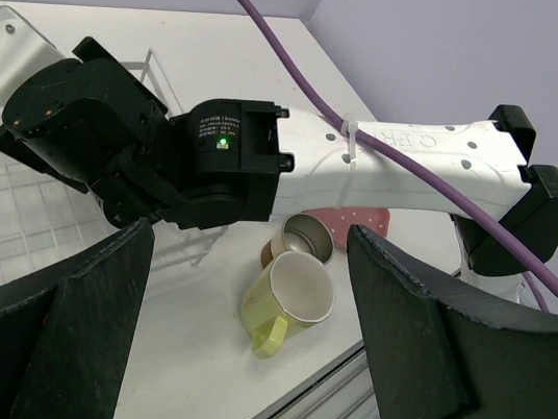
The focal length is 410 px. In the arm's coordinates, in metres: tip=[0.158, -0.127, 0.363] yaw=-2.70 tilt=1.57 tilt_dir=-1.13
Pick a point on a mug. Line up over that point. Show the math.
Mug: pixel (290, 298)
Spot straight below the gripper: (97, 405)
Gap right in the image: about 0.180 m
Gap up in the image: about 0.122 m
Image right, in the arm's axes = (cos(yaw), sin(yaw)) = (cos(-2.70), sin(-2.70)) = (-0.904, -0.427)
Image up, in the arm's axes = (-sin(yaw), cos(yaw)) = (0.427, -0.904)
Move = gap right * image right + gap up * image up = 0.180 * (-0.904, -0.427) + 0.122 * (0.427, -0.904) = (-0.111, -0.187) m
Goal = tip + move = (0.158, -0.127) + (-0.111, -0.187) = (0.047, -0.314) m
Length of the move = sqrt((-0.111)^2 + (-0.187)^2) = 0.217 m
Lined up to begin with (within 0.02 m)? 0.217 >= 0.02, so no
